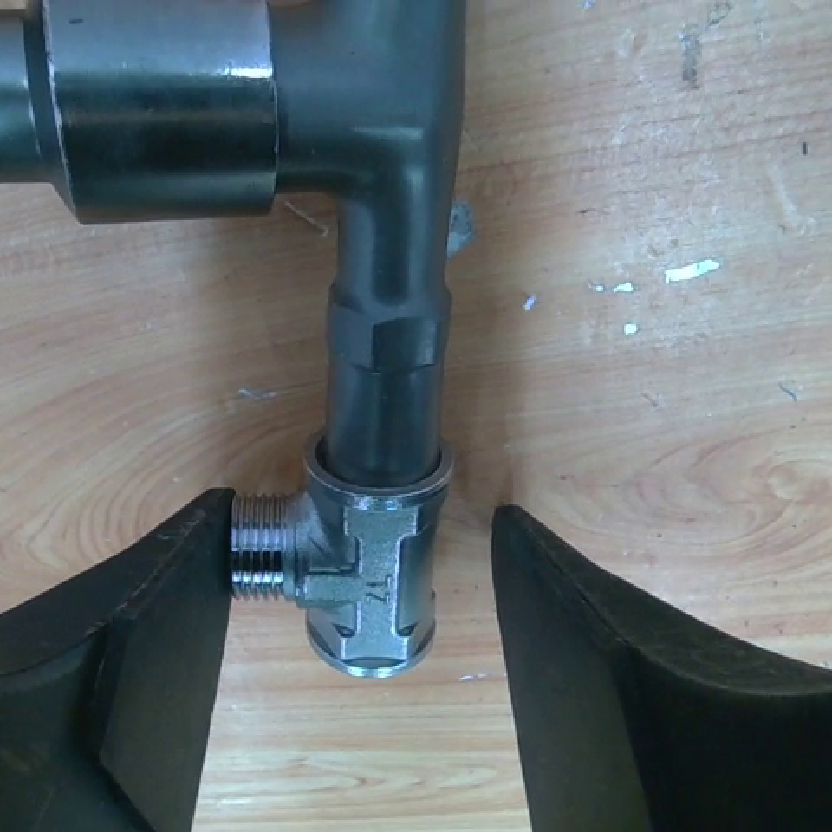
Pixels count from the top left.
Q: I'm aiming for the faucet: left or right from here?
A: Left.
